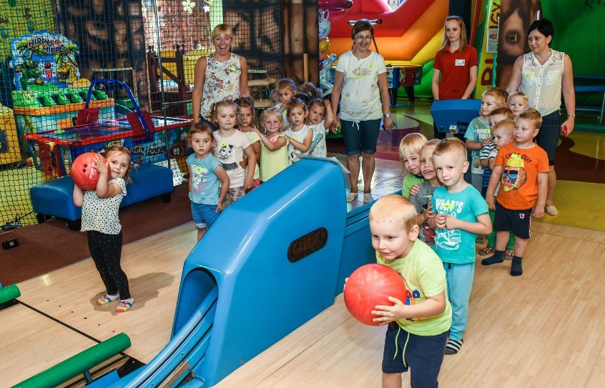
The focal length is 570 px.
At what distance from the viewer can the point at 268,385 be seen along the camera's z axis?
2533 millimetres

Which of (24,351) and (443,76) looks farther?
(443,76)

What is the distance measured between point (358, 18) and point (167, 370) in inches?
485

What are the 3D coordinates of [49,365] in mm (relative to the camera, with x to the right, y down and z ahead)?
(-1230, 835, 2754)

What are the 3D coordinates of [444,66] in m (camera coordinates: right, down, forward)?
(1.23, -1.10, 4.89)

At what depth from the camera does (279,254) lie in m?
2.72

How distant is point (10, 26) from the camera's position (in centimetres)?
874

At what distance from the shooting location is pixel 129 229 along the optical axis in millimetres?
4730

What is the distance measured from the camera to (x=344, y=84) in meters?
4.87

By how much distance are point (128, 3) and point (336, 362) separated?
7738mm

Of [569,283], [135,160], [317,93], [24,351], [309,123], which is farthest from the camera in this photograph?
[135,160]

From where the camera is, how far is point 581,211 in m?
4.86

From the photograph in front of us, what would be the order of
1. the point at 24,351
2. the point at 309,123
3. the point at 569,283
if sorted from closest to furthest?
the point at 24,351 < the point at 569,283 < the point at 309,123

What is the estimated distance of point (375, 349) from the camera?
2832 millimetres

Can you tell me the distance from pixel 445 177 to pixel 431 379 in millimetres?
889

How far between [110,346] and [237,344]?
25.0 inches

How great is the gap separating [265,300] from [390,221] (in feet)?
3.50

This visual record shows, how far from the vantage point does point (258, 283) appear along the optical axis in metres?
2.63

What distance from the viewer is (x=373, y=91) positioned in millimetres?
4773

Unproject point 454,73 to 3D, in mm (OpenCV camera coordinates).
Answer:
(1301, -1028, 4844)

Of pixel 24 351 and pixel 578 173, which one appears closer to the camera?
pixel 24 351

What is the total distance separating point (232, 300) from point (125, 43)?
7486 mm

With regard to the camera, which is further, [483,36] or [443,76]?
[483,36]
